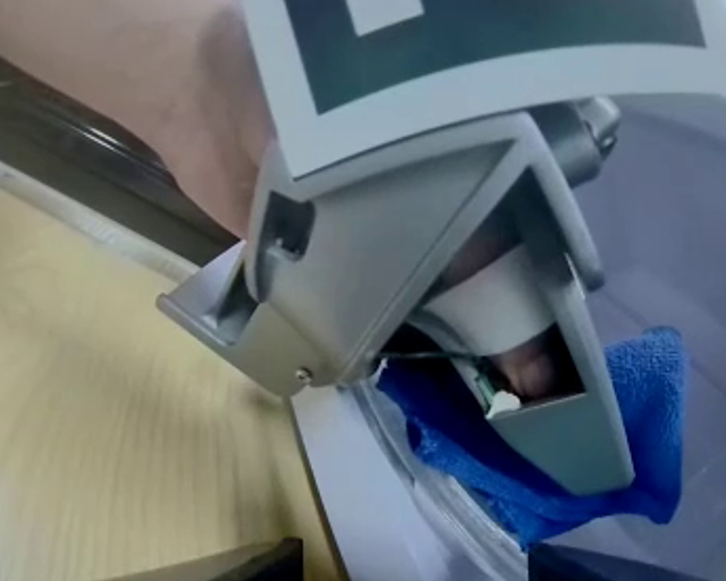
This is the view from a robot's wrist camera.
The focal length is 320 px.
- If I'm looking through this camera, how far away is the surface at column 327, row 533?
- I'd say 11.3 cm.
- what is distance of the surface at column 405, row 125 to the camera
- 5.1 cm from the camera.
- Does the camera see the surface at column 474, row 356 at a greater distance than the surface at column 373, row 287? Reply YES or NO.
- YES.
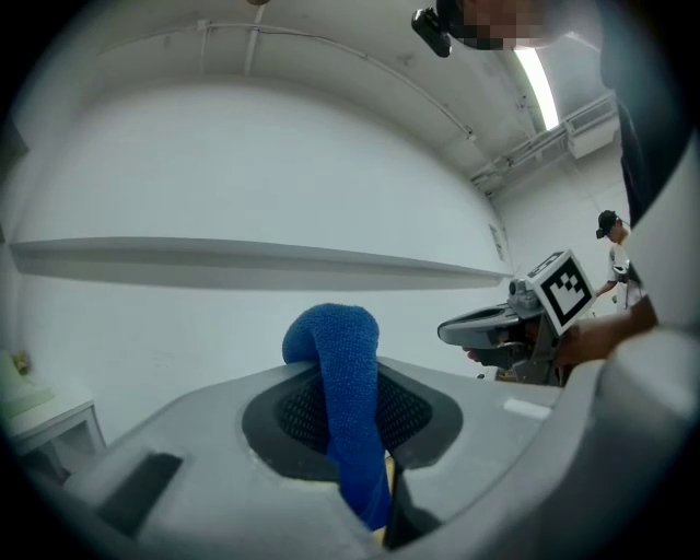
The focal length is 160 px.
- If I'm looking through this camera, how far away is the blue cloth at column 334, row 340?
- I'd say 7.3 cm.
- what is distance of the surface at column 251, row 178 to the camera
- 59.6 cm from the camera.
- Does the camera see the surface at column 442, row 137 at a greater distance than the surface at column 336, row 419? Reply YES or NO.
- YES.
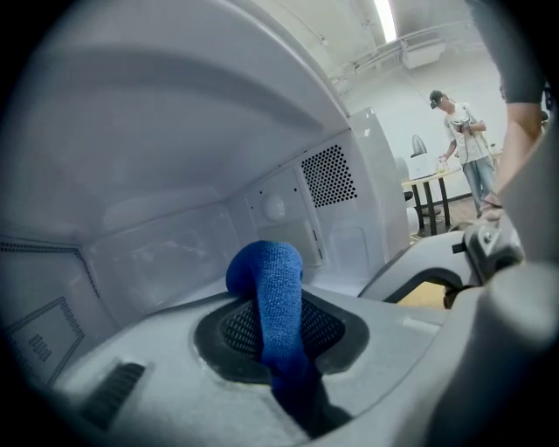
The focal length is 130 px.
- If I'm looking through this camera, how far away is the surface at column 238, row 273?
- I'd say 8.2 cm.
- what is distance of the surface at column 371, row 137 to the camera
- 11.8 cm from the camera.
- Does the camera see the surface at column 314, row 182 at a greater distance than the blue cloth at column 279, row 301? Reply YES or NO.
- YES.
